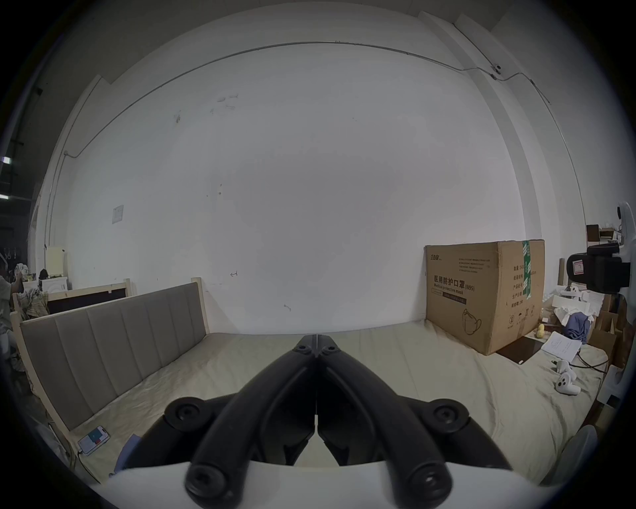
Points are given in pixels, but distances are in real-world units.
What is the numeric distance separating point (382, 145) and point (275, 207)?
855 mm

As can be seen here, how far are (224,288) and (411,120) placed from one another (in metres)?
1.873

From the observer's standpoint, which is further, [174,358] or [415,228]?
[415,228]

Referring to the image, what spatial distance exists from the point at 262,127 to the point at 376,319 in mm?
1556

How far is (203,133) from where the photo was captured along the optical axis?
1.122 metres

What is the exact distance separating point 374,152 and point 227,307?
144.2cm

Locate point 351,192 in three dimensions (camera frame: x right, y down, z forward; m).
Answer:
(0.211, -0.398, 1.138)

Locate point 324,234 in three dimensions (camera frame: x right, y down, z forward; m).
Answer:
(0.037, -0.129, 1.140)

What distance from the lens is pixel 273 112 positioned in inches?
44.42

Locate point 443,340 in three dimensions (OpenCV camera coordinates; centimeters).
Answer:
(65.1, 44.2, 77.3)

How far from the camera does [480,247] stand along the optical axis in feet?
2.069

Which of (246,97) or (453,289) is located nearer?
(453,289)

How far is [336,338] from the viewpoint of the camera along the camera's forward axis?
101.1 cm

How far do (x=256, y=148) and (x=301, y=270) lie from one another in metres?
0.890

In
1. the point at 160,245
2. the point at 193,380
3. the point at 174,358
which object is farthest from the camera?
the point at 160,245

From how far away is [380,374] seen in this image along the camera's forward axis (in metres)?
0.615

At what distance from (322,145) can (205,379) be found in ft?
4.785

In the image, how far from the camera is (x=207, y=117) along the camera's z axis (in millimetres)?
1121

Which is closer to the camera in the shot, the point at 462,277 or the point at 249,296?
the point at 462,277

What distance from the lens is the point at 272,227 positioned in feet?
3.729

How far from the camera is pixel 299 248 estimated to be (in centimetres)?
113.9

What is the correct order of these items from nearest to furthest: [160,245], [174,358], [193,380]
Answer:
[193,380], [174,358], [160,245]

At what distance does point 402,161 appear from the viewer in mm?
1134
